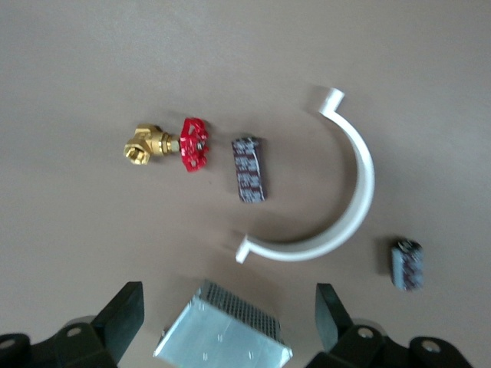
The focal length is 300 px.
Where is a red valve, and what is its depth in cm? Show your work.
Position in the image: (193, 134)
Edge pixels: (194, 118), (194, 171)
Size in pixels = 171 - 118 = 53 px
Real size ≈ 4.8 cm
Distance = focal length · real size / size in pixels = 300 · 4.8 / 53 = 27.2 cm
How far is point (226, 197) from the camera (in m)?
0.323
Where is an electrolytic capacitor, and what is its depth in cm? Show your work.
Position in the image: (406, 251)
Edge pixels: (406, 239), (406, 290)
Size in pixels = 290 - 239 = 51 px
Real size ≈ 5.5 cm
Distance = focal length · real size / size in pixels = 300 · 5.5 / 51 = 32.4 cm
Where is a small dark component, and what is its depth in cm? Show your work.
Position in the image: (246, 149)
Edge pixels: (245, 138), (253, 202)
Size in pixels = √((253 - 245)² + (202 - 138)²) = 64 px
Real size ≈ 6.4 cm
Distance = focal length · real size / size in pixels = 300 · 6.4 / 64 = 30.0 cm
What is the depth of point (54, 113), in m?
0.301
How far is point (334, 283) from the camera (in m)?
0.348
